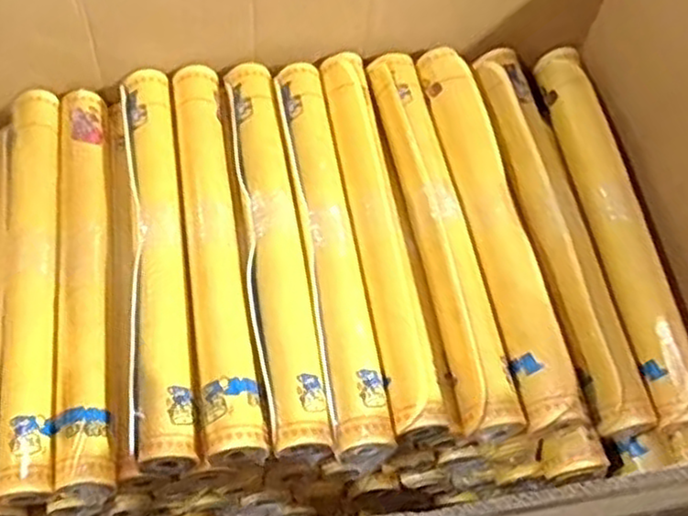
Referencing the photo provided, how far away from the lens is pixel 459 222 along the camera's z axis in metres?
0.83

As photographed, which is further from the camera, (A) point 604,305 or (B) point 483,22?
(B) point 483,22

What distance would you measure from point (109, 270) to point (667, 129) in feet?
2.00

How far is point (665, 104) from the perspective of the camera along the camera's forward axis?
801 mm

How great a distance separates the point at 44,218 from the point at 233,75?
11.40 inches

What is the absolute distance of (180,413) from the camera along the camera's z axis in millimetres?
679

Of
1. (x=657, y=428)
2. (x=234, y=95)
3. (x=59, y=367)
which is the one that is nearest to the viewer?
(x=59, y=367)

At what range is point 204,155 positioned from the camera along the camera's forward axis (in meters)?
0.85

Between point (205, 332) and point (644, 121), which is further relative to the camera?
point (644, 121)

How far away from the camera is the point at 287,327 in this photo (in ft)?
2.44

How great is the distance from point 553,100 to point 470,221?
22.9cm

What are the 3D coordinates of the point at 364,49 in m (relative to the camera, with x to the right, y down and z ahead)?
(0.020, -0.258, 0.953)

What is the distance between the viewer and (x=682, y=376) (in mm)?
803

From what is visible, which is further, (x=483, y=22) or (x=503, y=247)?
(x=483, y=22)

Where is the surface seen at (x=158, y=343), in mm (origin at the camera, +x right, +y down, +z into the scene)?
(-190, 88, 713)

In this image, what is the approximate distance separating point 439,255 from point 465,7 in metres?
0.31

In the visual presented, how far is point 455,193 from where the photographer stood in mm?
857

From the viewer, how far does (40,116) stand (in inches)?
33.57

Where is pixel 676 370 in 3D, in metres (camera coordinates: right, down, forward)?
(0.348, 0.124, 0.806)

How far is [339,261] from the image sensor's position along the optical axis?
2.593 feet

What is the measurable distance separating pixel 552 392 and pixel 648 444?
16.4 centimetres

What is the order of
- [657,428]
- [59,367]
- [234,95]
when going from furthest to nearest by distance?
[234,95], [657,428], [59,367]

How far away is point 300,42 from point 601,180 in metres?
0.40
